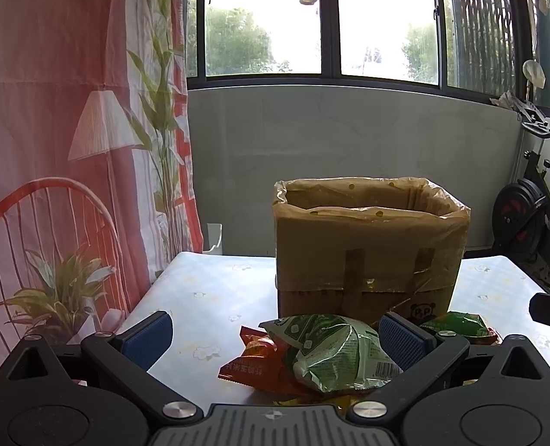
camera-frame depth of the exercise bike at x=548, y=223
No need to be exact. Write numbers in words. one hundred nineteen centimetres
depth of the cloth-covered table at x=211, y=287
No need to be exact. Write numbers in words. sixty-five centimetres
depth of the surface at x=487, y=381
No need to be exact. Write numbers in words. six centimetres
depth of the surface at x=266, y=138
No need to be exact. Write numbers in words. one hundred fifty-one centimetres
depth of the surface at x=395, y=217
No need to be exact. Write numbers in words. forty-three centimetres
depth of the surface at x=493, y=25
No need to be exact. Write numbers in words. one hundred thirty-five centimetres
